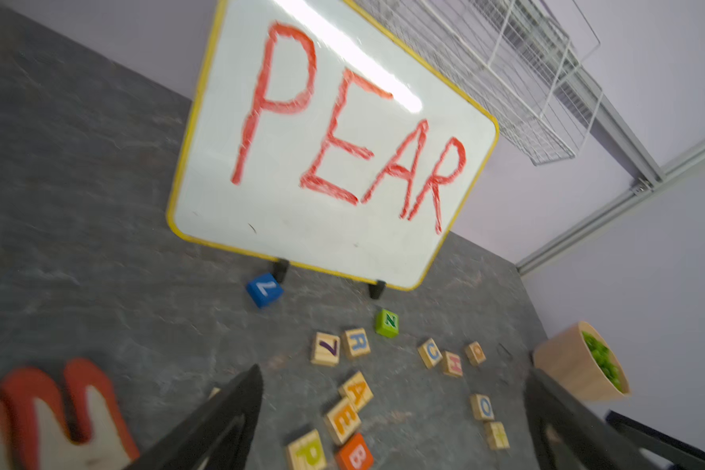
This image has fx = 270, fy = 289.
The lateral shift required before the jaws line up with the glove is 7.9 in left.
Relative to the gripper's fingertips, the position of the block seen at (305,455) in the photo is lower.
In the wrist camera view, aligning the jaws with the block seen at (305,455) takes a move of 2.9 in left and 8.0 in down.
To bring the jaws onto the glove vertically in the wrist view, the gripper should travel 4.2 in down.
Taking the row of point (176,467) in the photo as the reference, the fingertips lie above it.
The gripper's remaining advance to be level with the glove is 1.2 in.
